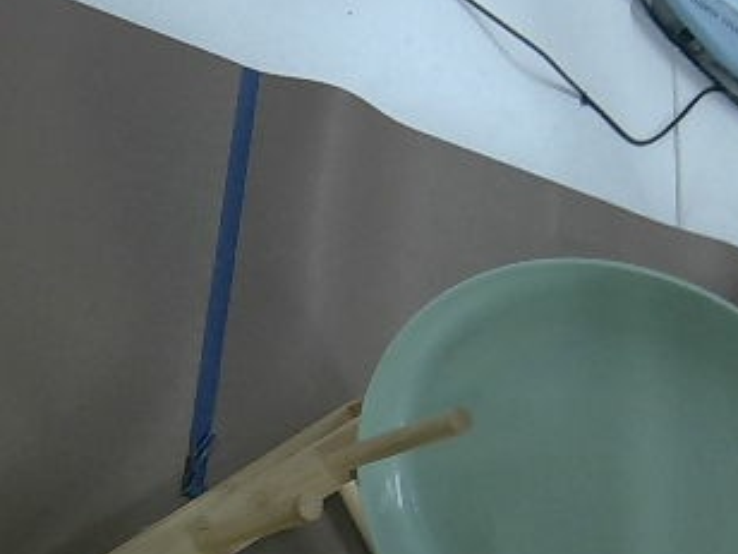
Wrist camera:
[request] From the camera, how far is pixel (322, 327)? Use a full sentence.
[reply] The distance from the camera to pixel (322, 327) comes out to 542 millimeters.
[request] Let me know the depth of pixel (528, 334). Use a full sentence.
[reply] The scene depth at pixel (528, 334) is 402 millimeters.
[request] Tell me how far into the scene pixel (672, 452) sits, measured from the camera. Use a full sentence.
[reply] The picture puts pixel (672, 452) at a depth of 402 millimeters.
